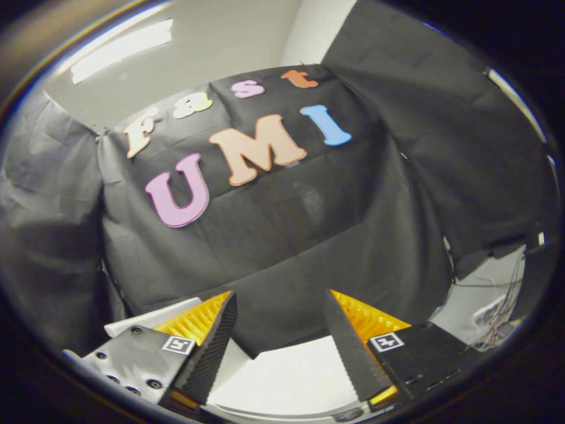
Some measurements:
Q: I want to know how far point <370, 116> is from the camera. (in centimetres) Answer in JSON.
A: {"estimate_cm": 84.8}
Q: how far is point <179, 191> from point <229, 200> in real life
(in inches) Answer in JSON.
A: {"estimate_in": 9.4}
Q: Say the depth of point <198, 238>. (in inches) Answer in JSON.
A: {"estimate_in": 27.6}
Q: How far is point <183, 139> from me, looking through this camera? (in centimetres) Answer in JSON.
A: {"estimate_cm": 75.5}
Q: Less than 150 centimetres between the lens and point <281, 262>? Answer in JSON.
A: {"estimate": true}
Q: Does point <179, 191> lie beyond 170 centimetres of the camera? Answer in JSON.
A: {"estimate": false}
